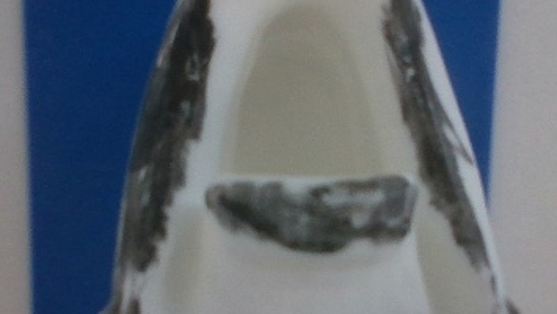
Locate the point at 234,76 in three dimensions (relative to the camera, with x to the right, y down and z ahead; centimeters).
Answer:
(-0.8, -1.5, 13.3)

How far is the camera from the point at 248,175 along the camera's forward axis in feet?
0.38

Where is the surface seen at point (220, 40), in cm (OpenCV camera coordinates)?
(-1.1, -2.3, 14.2)

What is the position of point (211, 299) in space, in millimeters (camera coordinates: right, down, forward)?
(-9, 18, 91)

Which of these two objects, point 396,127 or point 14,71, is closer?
point 396,127

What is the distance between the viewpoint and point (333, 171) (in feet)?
0.38

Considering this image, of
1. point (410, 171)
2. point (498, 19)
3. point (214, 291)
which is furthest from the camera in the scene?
point (498, 19)

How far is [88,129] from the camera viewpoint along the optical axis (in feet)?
0.54

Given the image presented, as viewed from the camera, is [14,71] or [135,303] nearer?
[135,303]

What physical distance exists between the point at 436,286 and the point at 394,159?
0.03 metres

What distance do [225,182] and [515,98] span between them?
0.269 feet

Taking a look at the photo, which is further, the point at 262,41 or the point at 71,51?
the point at 71,51

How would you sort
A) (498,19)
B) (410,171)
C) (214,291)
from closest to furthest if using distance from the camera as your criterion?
(214,291), (410,171), (498,19)

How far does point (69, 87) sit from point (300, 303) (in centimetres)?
9.7

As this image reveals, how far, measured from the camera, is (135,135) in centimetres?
16.0

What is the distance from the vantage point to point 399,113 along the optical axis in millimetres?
124

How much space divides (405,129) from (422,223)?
18 mm

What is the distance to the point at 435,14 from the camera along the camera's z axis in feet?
0.51

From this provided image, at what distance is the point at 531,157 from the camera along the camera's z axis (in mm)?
157

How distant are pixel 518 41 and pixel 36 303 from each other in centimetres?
12.5

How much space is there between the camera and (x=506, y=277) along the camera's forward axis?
6.22 inches

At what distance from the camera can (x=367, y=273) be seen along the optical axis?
9.1 centimetres

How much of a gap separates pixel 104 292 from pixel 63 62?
54 millimetres
